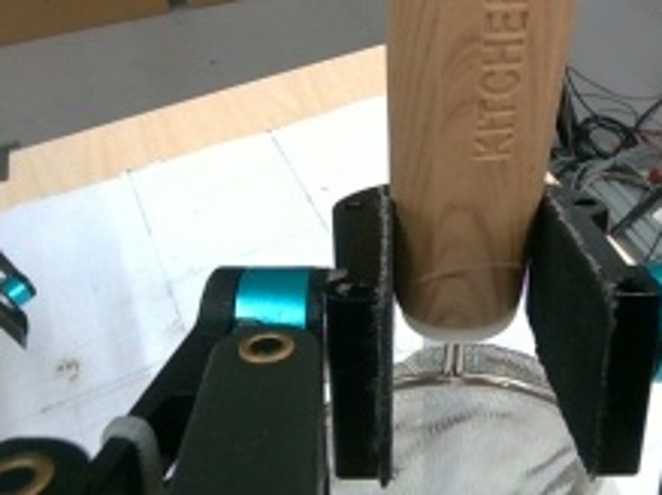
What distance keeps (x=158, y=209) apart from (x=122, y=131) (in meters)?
0.141

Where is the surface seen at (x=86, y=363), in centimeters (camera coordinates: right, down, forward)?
(-16.4, 7.8, 46.5)

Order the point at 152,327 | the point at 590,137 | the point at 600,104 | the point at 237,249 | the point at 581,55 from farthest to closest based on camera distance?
the point at 581,55 → the point at 600,104 → the point at 590,137 → the point at 237,249 → the point at 152,327

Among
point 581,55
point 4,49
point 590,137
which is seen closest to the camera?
point 590,137

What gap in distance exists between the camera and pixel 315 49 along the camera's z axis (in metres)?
1.801

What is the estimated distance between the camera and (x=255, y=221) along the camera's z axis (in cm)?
53.8

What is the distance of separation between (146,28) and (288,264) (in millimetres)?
1637

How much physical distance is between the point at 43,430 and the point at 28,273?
138 mm

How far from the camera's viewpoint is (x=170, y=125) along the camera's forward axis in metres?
0.651

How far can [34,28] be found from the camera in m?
1.883

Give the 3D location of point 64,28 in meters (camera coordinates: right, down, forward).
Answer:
(-0.748, -0.622, 1.906)

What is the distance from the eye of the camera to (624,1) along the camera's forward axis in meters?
1.857

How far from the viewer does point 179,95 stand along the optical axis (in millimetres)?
1707

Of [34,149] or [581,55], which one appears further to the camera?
[581,55]

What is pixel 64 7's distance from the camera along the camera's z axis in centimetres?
186.3

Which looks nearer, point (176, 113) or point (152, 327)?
point (152, 327)

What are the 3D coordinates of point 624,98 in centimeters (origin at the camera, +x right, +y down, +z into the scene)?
(73.8, -37.6, 157.5)

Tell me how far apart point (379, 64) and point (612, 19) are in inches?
56.11

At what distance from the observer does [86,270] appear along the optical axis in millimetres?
519

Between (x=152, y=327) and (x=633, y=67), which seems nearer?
(x=152, y=327)

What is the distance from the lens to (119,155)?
62.8cm

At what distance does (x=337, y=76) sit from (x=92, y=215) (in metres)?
0.281

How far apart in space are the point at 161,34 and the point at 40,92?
0.364 metres
